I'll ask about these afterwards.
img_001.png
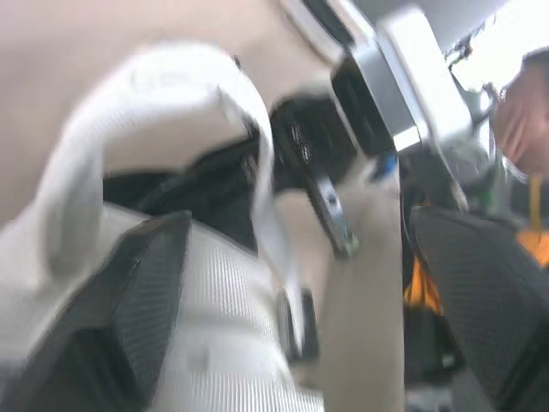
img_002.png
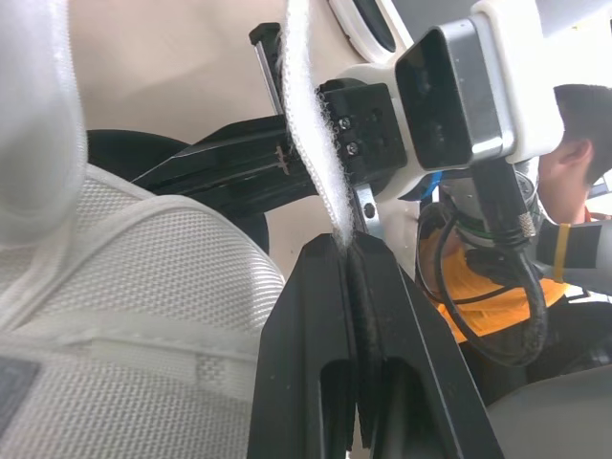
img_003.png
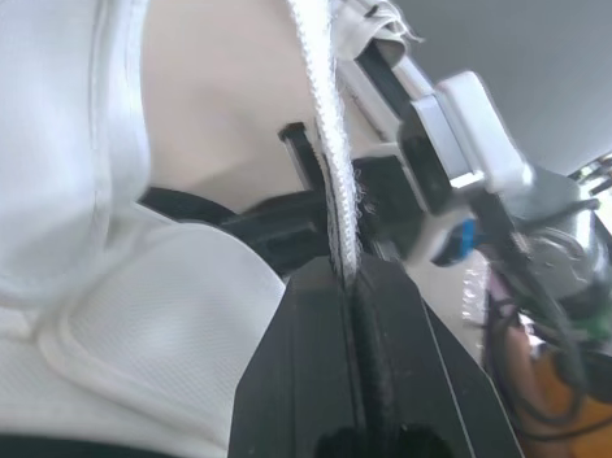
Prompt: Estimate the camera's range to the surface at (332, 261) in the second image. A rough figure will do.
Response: Its depth is about 0.08 m.

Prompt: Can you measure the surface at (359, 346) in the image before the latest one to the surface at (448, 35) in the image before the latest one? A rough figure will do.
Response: They're about 0.08 m apart.

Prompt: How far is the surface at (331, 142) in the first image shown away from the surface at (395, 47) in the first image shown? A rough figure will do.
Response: They're about 0.05 m apart.

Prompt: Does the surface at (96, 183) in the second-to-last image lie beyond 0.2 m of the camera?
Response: No.

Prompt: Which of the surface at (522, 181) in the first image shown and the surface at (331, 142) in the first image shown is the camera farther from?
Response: The surface at (522, 181) in the first image shown is more distant.

